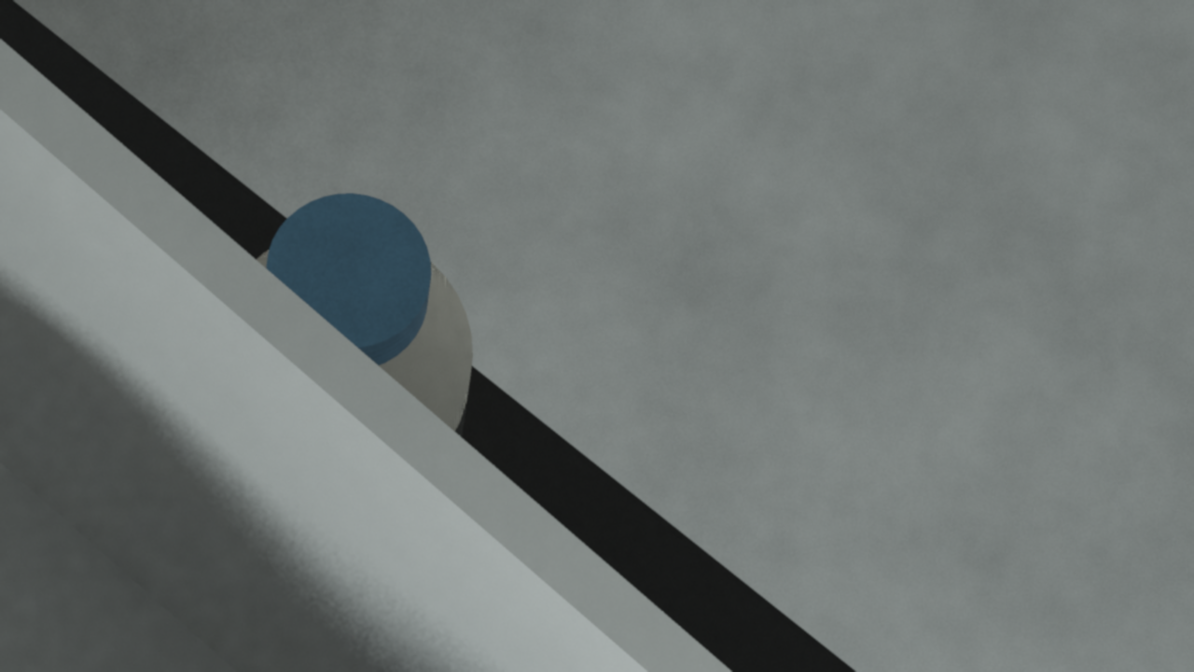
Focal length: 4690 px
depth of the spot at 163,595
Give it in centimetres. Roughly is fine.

97 centimeters

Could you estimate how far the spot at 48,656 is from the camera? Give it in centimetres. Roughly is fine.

97 centimeters

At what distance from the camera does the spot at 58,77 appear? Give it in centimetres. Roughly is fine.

101 centimeters

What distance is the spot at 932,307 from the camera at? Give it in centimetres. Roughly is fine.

181 centimeters

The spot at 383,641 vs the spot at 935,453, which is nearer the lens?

The spot at 383,641

